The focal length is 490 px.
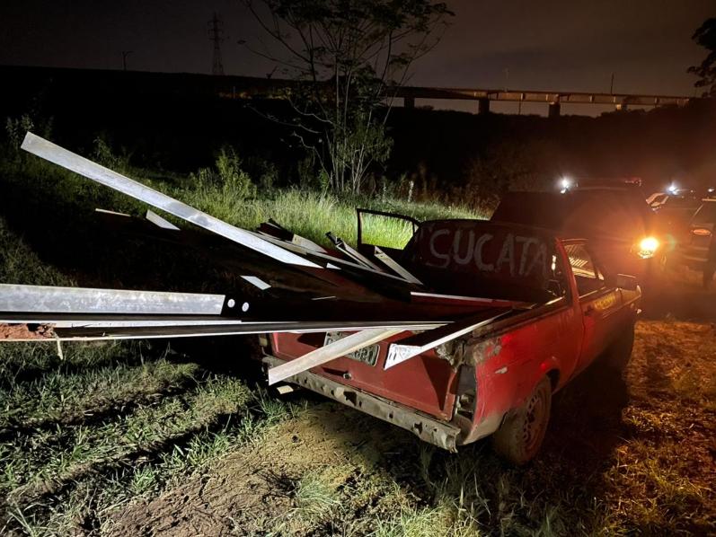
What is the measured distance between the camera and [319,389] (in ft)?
11.5

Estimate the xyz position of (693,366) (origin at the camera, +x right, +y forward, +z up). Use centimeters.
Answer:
(376, 549, -110)

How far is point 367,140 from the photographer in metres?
12.6

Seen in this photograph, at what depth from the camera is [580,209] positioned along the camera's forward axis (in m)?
7.79

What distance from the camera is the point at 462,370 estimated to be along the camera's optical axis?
2.80 meters

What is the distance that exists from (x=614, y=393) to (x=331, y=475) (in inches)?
124

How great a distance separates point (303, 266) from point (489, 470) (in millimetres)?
1919

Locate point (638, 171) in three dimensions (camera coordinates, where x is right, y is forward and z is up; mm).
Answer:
(26038, 45415, 8974)

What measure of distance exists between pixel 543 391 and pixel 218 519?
7.81 feet

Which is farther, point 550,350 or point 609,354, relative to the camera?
point 609,354

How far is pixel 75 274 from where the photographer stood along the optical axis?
6.47 metres

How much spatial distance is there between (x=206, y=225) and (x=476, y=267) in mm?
2625

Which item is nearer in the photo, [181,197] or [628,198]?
[628,198]

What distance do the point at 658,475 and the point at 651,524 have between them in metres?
0.60

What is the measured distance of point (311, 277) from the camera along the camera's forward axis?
3082 millimetres

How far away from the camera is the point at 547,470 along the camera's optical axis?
3.48 metres

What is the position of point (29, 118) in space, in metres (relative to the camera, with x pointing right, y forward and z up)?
(-6.54, 9.73, 2.98)

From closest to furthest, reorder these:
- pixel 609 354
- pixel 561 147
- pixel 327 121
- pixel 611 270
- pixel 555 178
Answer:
pixel 609 354 < pixel 611 270 < pixel 327 121 < pixel 555 178 < pixel 561 147

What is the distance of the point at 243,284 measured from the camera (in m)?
6.54

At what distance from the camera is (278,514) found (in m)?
2.80

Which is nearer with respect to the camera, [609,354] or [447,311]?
[447,311]

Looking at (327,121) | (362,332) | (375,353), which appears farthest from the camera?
(327,121)

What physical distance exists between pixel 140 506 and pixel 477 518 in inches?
76.9
